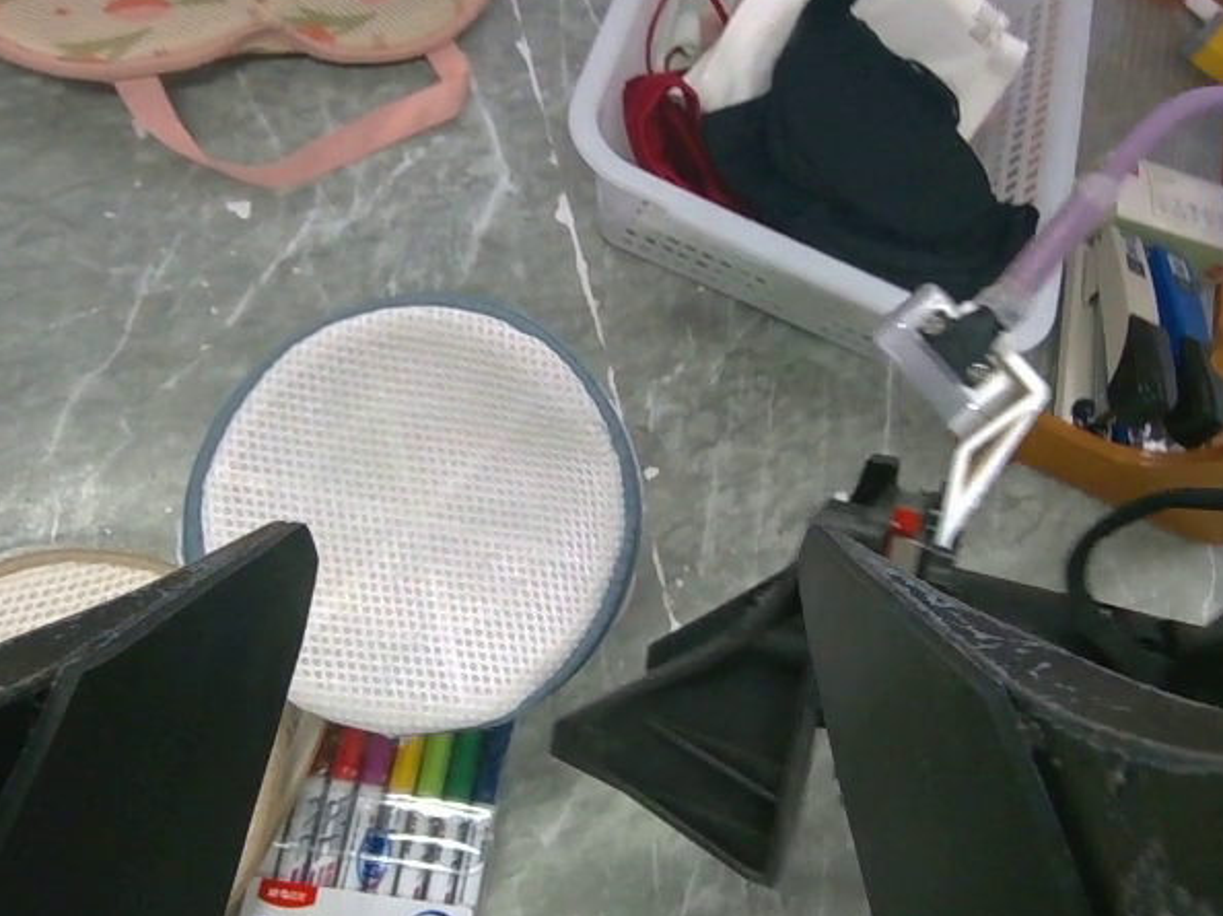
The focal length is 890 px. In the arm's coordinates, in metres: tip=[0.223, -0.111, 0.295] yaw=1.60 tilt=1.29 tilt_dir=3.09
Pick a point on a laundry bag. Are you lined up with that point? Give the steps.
Laundry bag: pixel (116, 11)
Where the gripper would land if lowered vertically: (443, 679)
Offset right in the picture ~ -0.180 m
Offset up in the picture ~ 0.317 m
Picture right, in the arm's axes = (cos(yaw), sin(yaw)) = (cos(1.60), sin(1.60)) = (-0.029, 1.000)
Picture up, in the arm's axes = (-sin(yaw), cos(yaw)) = (-1.000, -0.029)
Move = offset right * picture right + offset up * picture up = -0.180 * (-0.029, 1.000) + 0.317 * (-1.000, -0.029) = (-0.312, -0.189) m
Goal = tip + move = (0.223, -0.111) + (-0.312, -0.189) = (-0.089, -0.300) m
Distance to move = sqrt((-0.312)**2 + (-0.189)**2) = 0.365 m
Lined up (within 0.02 m)? 0.365 >= 0.02, so no
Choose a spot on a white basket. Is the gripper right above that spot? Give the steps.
White basket: pixel (661, 221)
Where the gripper would land if lowered vertically: (443, 679)
Offset right in the picture ~ 0.096 m
Offset up in the picture ~ 0.232 m
Picture right, in the arm's axes = (cos(yaw), sin(yaw)) = (cos(1.60), sin(1.60)) = (-0.029, 1.000)
Picture up, in the arm's axes = (-sin(yaw), cos(yaw)) = (-1.000, -0.029)
Move = offset right * picture right + offset up * picture up = 0.096 * (-0.029, 1.000) + 0.232 * (-1.000, -0.029) = (-0.235, 0.089) m
Goal = tip + move = (0.223, -0.111) + (-0.235, 0.089) = (-0.012, -0.022) m
Distance to move = sqrt((-0.235)**2 + 0.089**2) = 0.251 m
Lined up (within 0.02 m)? 0.251 >= 0.02, so no
